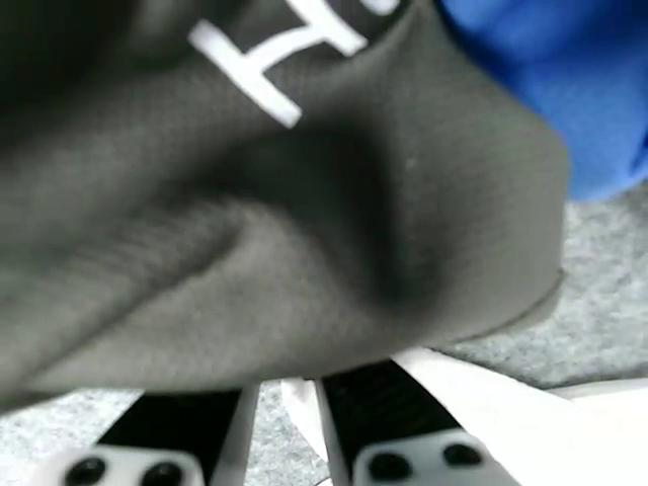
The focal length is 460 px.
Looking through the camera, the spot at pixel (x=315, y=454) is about fifteen centimetres away.
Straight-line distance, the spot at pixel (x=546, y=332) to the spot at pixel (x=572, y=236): three centimetres.
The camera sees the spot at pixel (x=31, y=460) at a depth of fifteen centimetres.
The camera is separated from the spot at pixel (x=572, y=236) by ten centimetres.
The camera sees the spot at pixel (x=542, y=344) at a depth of twelve centimetres.
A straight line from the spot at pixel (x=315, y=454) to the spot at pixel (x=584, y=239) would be ten centimetres long.
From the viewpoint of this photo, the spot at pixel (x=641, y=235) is ten centimetres away.
